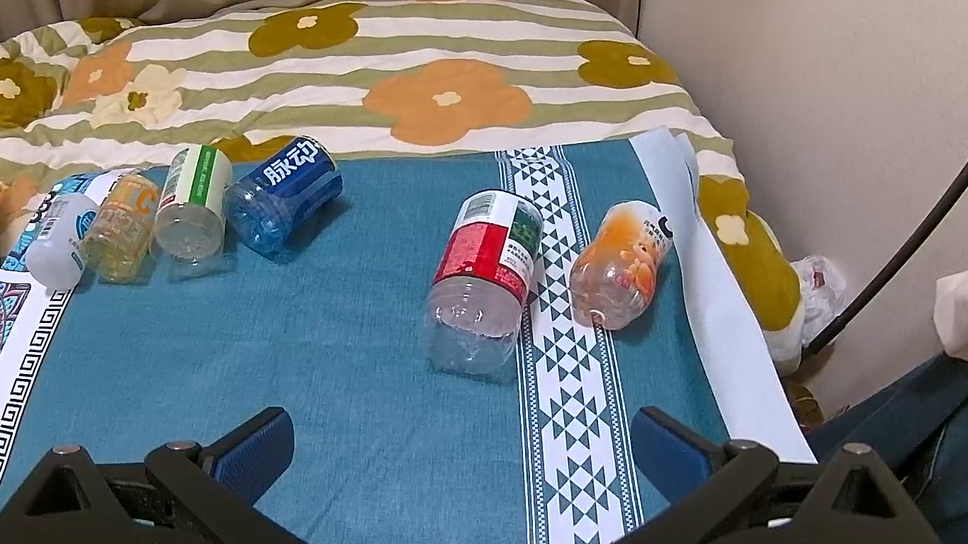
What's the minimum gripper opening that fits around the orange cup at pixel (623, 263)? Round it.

Around 0.06 m.

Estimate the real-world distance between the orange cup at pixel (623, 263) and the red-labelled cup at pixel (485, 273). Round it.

Around 0.09 m.

